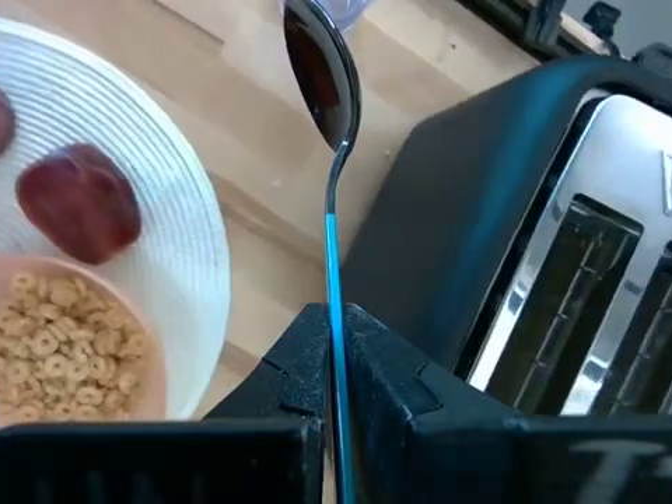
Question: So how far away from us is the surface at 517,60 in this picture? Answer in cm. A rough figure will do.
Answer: 37 centimeters.

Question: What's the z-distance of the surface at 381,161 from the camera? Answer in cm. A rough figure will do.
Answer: 36 centimeters.

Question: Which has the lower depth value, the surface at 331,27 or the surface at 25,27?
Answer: The surface at 331,27.

